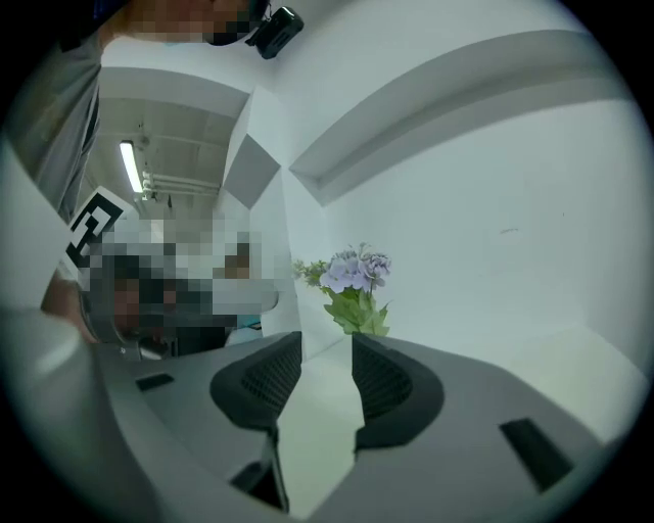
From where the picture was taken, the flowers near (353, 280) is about 188 millimeters away.
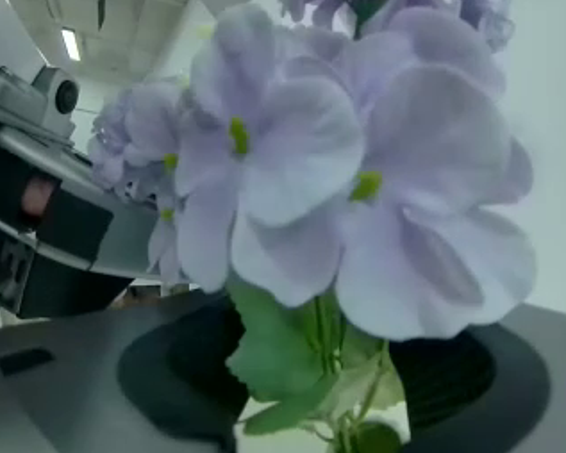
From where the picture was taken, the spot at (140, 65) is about 3602 millimeters away.
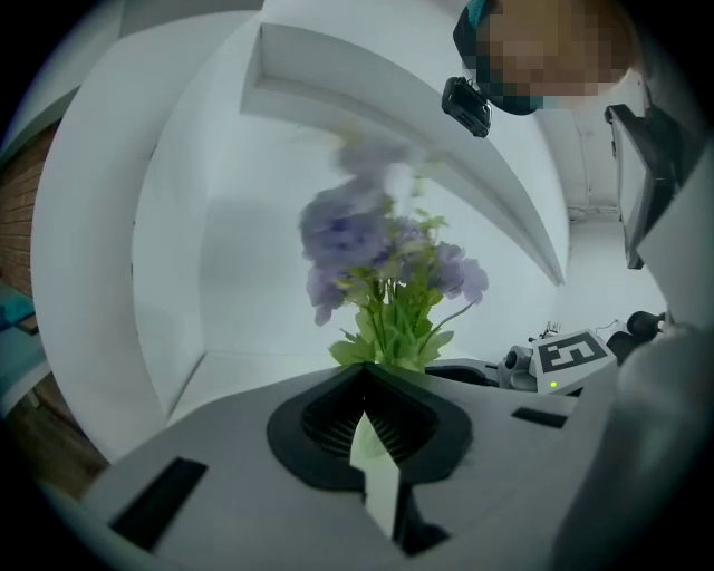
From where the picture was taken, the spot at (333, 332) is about 418 millimeters away.
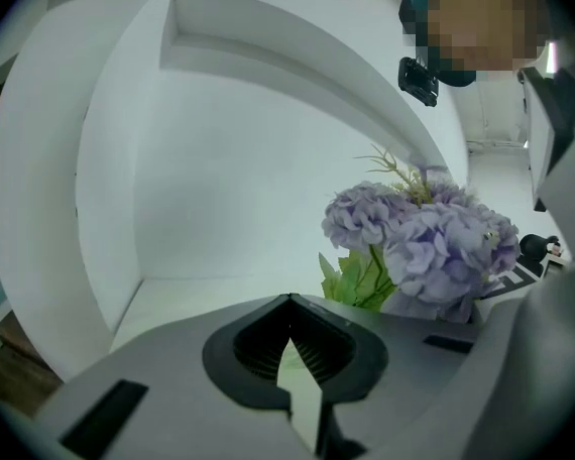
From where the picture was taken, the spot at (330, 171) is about 491 millimeters away.
